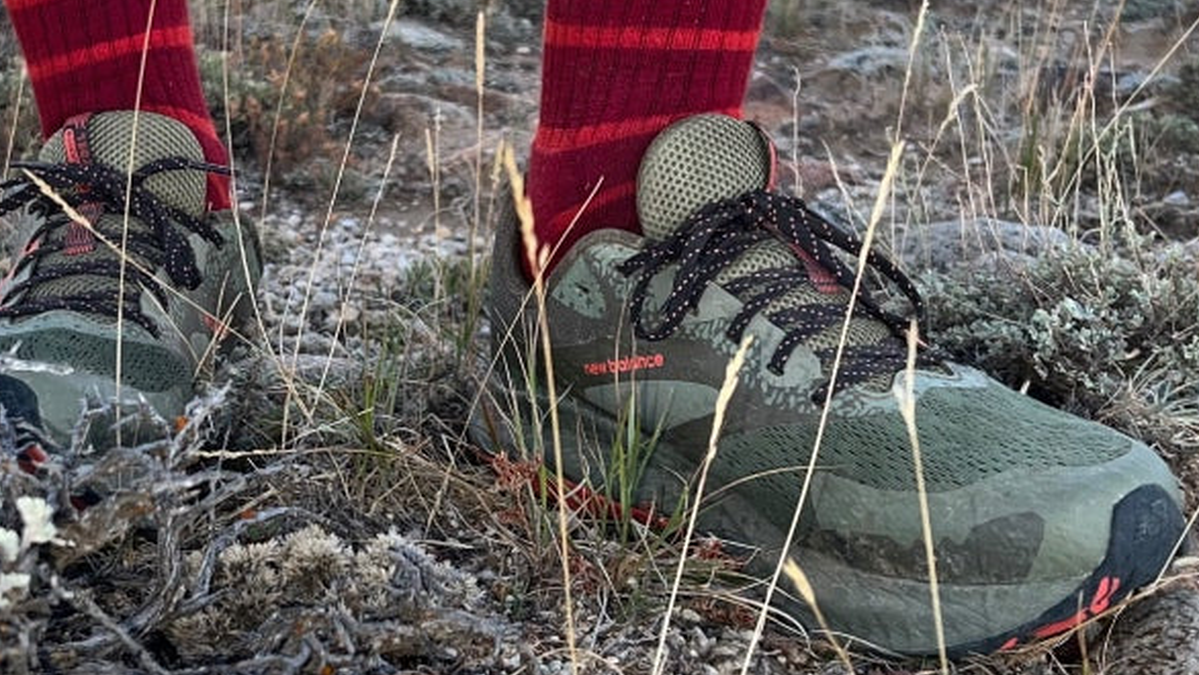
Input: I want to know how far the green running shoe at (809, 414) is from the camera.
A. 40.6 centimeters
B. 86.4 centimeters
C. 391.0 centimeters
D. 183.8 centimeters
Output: B. 86.4 centimeters
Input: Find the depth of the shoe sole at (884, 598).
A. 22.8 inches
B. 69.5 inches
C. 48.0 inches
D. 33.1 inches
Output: D. 33.1 inches
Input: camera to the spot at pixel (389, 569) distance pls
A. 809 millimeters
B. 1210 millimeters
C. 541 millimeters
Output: A. 809 millimeters
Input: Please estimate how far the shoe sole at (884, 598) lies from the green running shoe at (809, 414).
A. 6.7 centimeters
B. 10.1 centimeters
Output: A. 6.7 centimeters
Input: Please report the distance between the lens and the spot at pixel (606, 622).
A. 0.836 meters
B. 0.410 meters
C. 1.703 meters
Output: A. 0.836 meters
